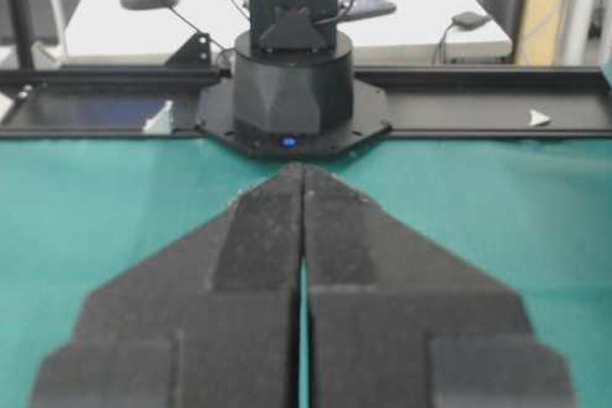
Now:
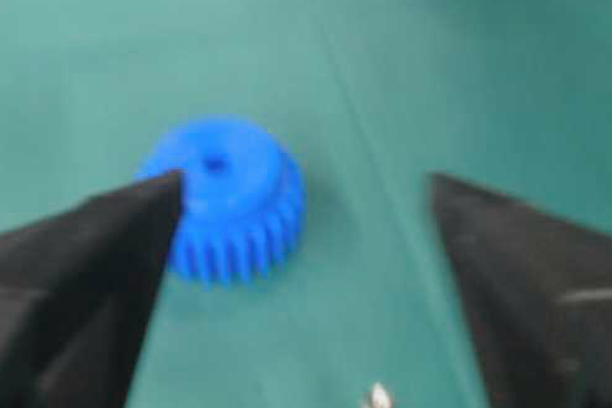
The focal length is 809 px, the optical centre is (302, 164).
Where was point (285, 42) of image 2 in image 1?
hidden
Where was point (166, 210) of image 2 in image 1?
on the gripper
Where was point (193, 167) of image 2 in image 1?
hidden
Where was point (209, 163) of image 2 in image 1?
hidden
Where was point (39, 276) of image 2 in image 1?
on the gripper
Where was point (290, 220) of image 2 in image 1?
out of view
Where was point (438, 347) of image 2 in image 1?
out of view
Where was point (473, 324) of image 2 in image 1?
on the gripper
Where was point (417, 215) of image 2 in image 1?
out of view
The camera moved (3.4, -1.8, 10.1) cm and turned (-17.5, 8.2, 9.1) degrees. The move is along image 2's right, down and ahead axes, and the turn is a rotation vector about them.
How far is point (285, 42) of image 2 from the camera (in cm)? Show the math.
In image 1: hidden, so can't triangulate
Depth ~ 50.2 cm
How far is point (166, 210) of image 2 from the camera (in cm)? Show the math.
In image 1: it moves with the camera, so can't triangulate
Depth ~ 14.8 cm
